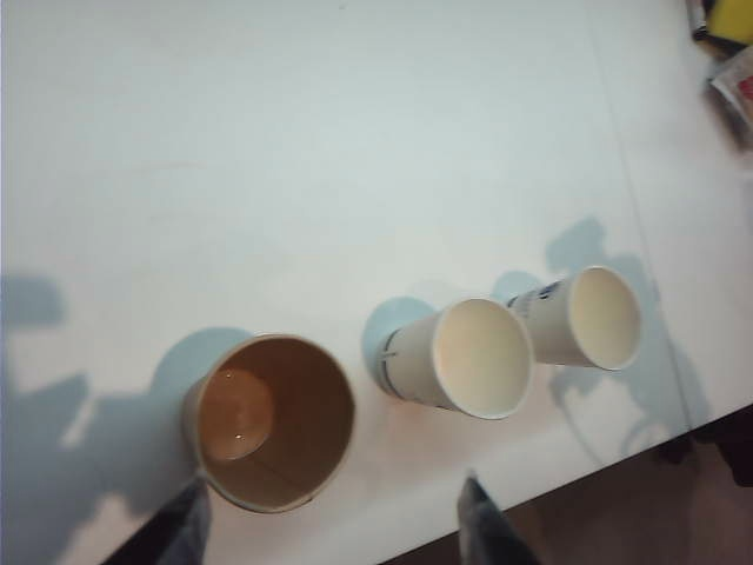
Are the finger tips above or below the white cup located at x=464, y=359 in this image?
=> Below
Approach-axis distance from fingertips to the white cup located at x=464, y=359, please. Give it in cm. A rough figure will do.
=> Roughly 20 centimeters
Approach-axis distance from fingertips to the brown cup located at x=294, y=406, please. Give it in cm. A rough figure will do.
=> Roughly 17 centimeters
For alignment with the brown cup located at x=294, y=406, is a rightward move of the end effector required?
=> No
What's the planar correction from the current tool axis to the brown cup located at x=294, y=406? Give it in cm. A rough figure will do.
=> Left by 5 centimeters, down by 13 centimeters
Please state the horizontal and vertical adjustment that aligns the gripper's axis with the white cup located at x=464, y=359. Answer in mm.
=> Right by 54 millimeters, down by 116 millimeters
